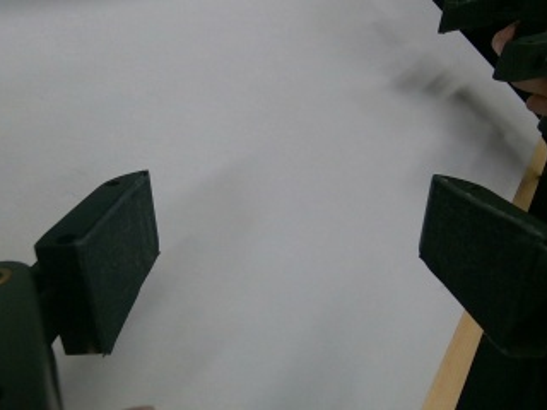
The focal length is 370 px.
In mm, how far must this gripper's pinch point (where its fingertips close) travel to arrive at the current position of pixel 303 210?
76

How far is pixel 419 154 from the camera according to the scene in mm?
266

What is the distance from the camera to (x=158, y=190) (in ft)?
0.50

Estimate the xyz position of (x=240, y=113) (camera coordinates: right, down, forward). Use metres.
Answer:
(-0.018, -0.049, 0.197)

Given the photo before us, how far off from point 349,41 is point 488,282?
0.830ft

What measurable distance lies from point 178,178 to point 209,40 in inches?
3.86

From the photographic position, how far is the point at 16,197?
0.410ft

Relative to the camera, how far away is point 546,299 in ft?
0.25

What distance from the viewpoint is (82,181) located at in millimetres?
139

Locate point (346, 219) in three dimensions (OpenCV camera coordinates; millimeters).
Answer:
(39, 8, 200)

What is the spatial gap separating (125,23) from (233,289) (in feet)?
0.47

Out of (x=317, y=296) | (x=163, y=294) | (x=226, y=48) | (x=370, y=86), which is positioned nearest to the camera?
(x=163, y=294)

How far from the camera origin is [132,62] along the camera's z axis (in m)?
0.18

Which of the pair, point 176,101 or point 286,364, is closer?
point 286,364

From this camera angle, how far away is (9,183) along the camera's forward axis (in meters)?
0.13

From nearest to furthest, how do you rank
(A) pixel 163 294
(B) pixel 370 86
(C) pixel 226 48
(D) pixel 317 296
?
(A) pixel 163 294, (D) pixel 317 296, (C) pixel 226 48, (B) pixel 370 86

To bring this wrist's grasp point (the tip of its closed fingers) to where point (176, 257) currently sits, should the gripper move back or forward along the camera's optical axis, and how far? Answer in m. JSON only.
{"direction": "forward", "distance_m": 0.032}

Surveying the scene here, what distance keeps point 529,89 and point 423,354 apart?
0.21 metres

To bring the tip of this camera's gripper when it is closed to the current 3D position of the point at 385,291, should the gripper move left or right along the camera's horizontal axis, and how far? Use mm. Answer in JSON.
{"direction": "right", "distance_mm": 50}

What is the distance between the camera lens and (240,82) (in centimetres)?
20.8

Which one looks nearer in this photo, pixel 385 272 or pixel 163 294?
pixel 163 294

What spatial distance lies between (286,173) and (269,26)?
0.12 m

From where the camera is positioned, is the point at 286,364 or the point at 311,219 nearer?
the point at 286,364

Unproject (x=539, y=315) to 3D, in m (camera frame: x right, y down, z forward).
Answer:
(0.055, 0.023, 0.078)

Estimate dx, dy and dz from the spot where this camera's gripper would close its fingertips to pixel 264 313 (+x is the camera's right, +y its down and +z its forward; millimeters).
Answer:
(-11, 42, 39)

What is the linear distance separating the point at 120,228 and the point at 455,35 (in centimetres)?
45.3

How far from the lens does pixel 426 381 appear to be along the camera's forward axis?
17.6 cm
